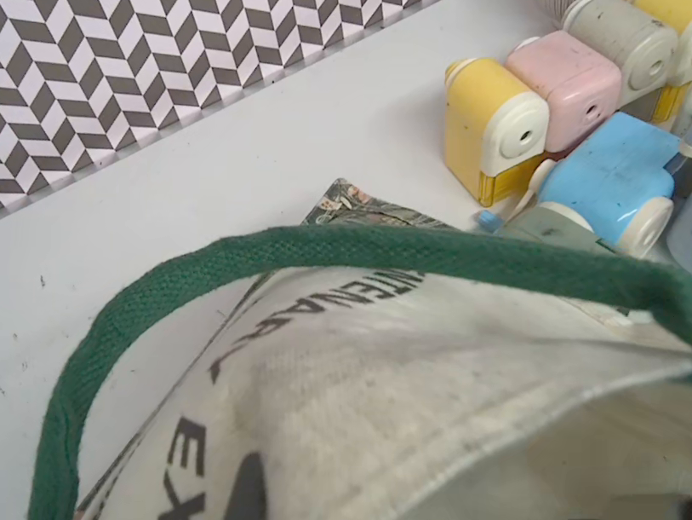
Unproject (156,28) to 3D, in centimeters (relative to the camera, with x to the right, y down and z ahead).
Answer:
(-18.6, -21.4, 52.3)

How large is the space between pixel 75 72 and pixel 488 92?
37.2 cm

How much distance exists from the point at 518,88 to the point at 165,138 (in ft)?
1.224

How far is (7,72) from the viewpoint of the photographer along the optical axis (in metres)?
0.468

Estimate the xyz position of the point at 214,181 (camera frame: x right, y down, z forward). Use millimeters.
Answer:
(-138, -77, 582)

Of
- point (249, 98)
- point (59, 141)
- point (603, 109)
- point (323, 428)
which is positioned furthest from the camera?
point (249, 98)

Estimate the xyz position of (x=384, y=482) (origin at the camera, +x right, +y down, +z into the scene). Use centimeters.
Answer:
(0.4, 2.7, 8.1)

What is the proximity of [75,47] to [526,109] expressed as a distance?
1.288 ft

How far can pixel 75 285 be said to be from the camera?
496mm

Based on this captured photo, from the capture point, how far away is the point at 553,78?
443mm

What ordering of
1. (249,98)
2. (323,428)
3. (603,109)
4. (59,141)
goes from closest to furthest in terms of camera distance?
(323,428), (603,109), (59,141), (249,98)

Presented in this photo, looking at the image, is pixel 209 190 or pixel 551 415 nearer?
pixel 551 415

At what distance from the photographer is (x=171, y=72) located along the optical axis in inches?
22.11

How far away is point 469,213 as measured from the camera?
1.703ft

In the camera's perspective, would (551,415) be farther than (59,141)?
No

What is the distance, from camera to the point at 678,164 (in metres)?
0.425

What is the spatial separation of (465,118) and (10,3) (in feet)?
1.288

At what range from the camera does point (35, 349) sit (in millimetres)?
452

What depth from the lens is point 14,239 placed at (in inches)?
20.90

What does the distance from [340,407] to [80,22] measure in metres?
0.508

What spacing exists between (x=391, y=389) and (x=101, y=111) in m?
0.543

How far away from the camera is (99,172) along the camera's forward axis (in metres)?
0.593

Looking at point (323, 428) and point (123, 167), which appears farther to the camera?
point (123, 167)
